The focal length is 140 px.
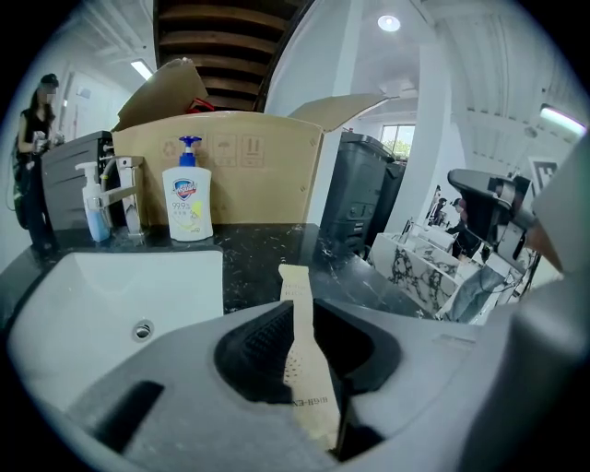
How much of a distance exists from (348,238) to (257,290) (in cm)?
95.8

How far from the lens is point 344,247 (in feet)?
1.14

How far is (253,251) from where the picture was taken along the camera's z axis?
0.881ft

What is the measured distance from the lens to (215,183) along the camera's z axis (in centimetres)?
28.0

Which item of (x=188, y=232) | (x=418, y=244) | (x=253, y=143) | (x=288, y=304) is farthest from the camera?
(x=418, y=244)

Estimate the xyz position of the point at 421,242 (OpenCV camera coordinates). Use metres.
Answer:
(0.852, 0.058, 0.777)

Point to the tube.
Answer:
(296, 300)

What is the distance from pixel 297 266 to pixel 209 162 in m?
0.28

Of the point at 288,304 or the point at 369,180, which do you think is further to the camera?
the point at 369,180

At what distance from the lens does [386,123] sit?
4.59m

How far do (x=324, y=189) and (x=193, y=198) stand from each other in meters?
0.58

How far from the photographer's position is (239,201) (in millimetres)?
327

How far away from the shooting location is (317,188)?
65.9 centimetres

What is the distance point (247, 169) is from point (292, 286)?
0.27 meters

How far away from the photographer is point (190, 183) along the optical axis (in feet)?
0.66

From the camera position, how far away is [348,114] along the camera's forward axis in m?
0.30

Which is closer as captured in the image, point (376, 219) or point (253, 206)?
point (253, 206)

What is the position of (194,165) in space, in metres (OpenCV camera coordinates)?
(-0.194, -0.129, 0.207)
